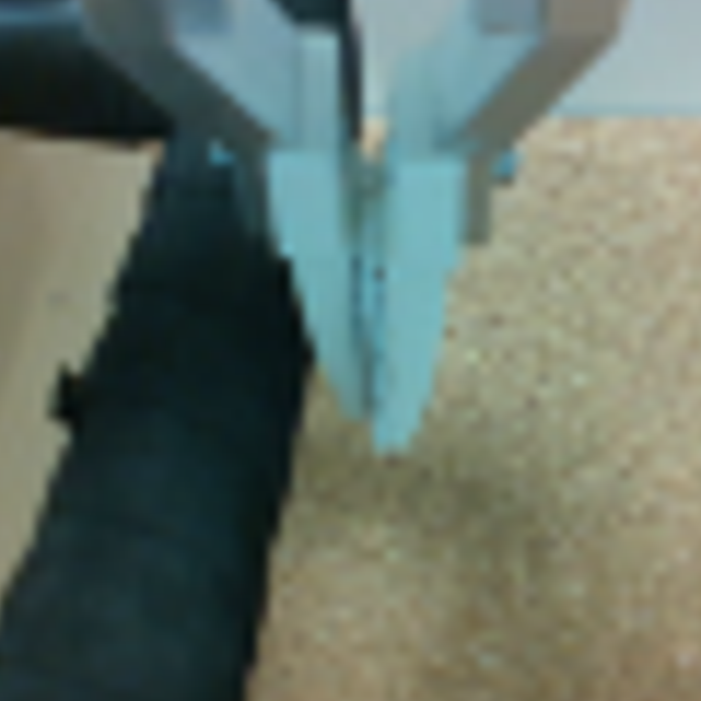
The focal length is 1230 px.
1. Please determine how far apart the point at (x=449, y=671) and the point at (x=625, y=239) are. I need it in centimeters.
15
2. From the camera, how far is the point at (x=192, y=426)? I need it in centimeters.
21
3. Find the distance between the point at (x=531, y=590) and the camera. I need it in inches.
12
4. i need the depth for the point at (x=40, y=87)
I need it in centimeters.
23
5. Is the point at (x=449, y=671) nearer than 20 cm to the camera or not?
no
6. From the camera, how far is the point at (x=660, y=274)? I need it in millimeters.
366
